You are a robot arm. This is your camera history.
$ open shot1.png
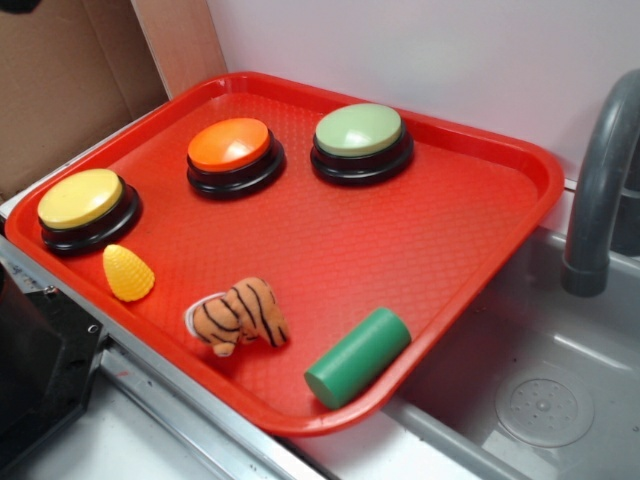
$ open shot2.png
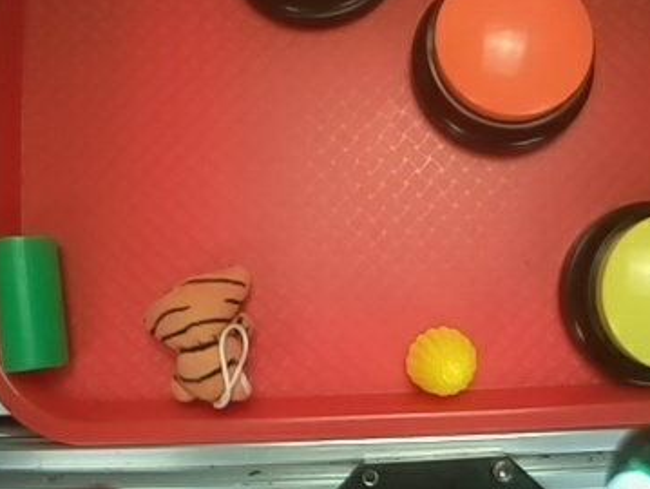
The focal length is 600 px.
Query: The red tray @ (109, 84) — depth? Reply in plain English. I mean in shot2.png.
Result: The depth is 12.6 inches.
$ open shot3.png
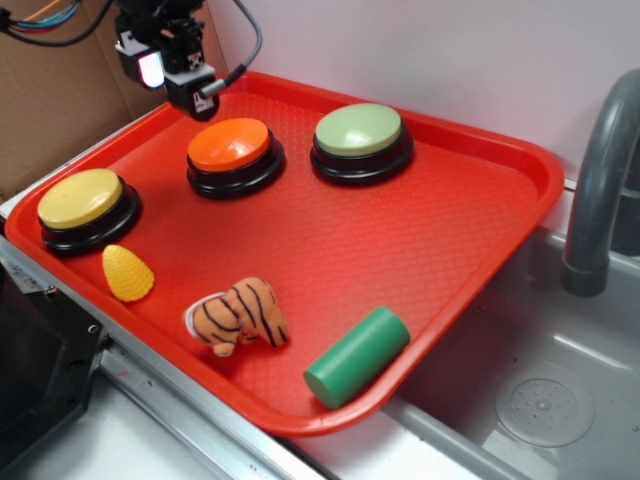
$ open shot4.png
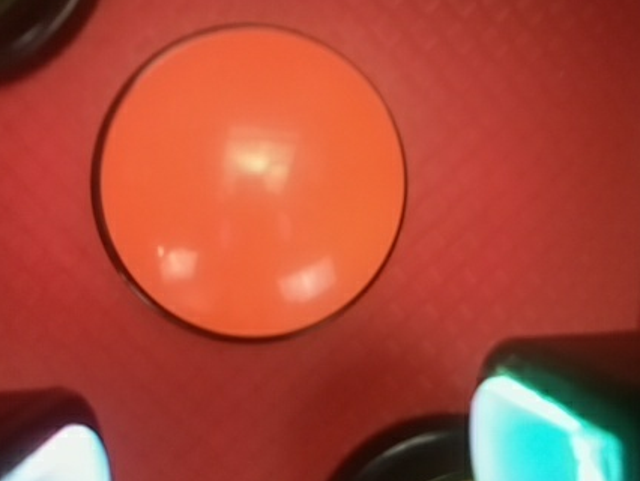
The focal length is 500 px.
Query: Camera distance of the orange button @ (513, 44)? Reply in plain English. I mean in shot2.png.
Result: 10.5 inches from the camera.
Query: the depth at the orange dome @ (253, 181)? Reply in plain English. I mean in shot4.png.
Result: Its depth is about 4.6 inches.
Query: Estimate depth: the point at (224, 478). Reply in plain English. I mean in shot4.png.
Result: I'd estimate 6.2 inches.
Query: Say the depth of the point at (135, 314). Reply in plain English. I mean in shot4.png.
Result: Its depth is about 5.9 inches.
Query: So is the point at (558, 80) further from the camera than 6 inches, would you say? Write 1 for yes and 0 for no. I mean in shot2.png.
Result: 1
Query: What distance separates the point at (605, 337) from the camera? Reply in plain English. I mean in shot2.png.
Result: Somewhere near 10.0 inches.
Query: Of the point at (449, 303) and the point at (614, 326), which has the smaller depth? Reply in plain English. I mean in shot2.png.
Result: The closer one is the point at (614, 326).
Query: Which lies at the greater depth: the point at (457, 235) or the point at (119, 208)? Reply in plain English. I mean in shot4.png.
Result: The point at (457, 235), it's more distant.
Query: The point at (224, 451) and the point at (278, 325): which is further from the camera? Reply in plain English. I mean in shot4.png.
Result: My answer is the point at (224, 451).
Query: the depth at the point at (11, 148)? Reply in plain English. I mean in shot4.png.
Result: Depth: 5.5 inches.
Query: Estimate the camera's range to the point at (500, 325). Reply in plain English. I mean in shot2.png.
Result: 11.2 inches from the camera.
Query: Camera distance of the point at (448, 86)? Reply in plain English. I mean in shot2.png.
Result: 10.7 inches from the camera.
